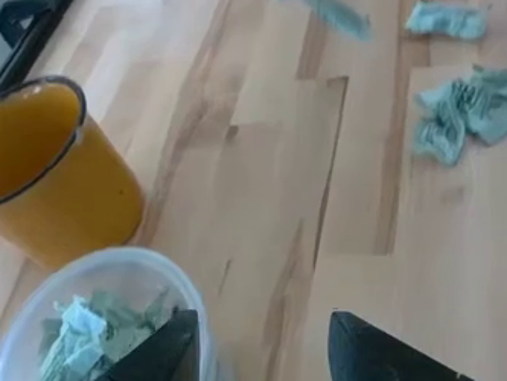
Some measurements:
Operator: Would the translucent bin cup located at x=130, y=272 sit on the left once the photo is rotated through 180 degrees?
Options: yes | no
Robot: no
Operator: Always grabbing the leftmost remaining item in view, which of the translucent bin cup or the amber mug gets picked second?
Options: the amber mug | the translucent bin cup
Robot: the translucent bin cup
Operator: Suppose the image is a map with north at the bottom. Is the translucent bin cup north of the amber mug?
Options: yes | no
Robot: yes
